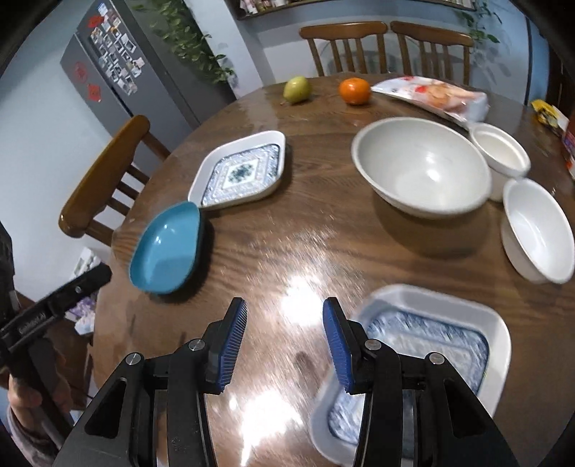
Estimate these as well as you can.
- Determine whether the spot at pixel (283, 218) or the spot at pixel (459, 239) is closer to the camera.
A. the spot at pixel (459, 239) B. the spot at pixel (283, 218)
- A
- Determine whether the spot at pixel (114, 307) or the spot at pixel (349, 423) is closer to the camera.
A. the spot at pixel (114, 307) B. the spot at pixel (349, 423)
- B
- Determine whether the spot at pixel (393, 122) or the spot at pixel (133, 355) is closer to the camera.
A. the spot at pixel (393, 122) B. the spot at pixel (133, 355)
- B
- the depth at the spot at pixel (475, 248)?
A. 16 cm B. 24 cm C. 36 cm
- A
